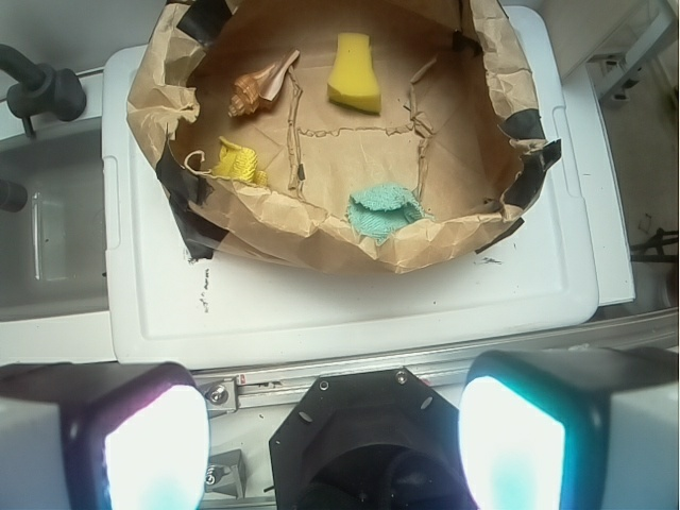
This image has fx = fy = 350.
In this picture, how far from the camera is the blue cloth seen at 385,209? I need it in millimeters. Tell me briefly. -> Depth: 283 millimetres.
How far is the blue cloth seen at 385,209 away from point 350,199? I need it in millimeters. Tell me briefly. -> About 31 millimetres, straight-line.
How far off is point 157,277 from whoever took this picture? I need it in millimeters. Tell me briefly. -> Roughly 306 millimetres from the viewpoint.
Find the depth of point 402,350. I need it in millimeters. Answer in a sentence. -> It's 298 millimetres away.
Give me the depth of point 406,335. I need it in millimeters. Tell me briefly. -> 298 millimetres from the camera.
